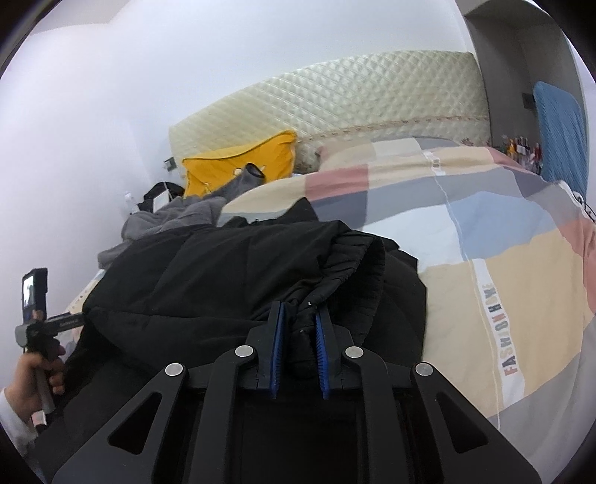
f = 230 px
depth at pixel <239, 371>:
6.6 cm
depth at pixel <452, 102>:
68.9 cm
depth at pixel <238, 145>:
108.4 cm
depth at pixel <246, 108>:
97.5 cm
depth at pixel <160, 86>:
106.2 cm
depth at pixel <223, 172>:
102.8 cm
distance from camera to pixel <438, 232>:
34.9 cm
